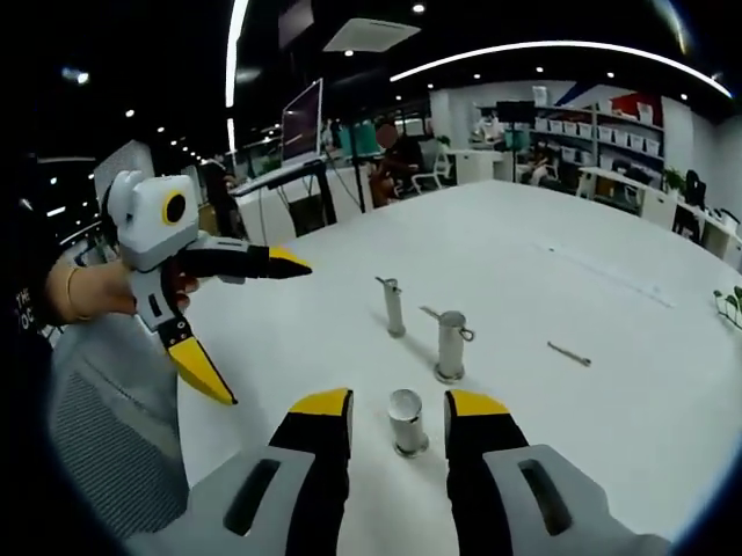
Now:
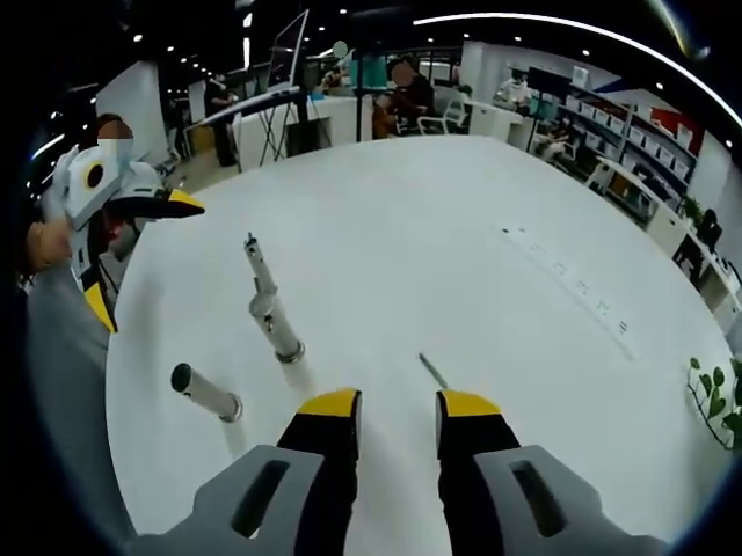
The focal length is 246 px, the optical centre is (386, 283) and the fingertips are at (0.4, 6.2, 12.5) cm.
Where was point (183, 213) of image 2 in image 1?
[285, 273]
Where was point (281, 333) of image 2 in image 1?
[450, 358]
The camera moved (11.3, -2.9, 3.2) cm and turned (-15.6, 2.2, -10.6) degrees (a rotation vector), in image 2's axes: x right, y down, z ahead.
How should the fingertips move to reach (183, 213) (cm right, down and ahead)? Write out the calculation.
In image 1: (285, 273)
Lens distortion: too large to triangulate
Depth ~ 18.6 cm
Right of the camera ~ -21.5 cm
Down from the camera ~ -7.4 cm
From the fingertips = (right, down, depth) - fingertips = (-21.5, -7.4, 18.6) - (0.4, 6.2, 12.5) = (-21.9, -13.6, 6.1) cm
Between the fingers? no
